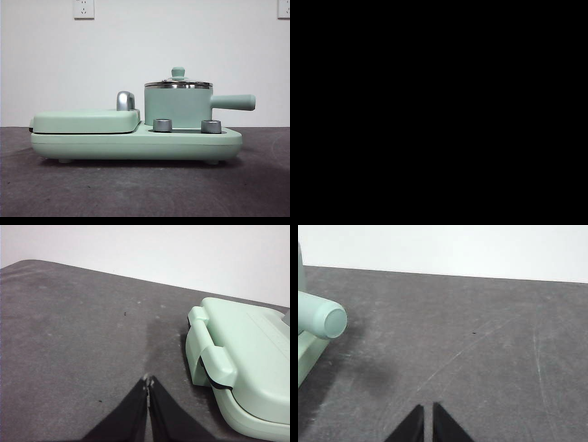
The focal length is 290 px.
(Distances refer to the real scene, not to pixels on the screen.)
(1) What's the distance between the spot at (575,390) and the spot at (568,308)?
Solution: 273 mm
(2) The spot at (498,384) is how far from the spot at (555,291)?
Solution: 401 mm
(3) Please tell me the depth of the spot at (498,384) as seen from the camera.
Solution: 357 mm
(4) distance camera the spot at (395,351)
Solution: 401 mm
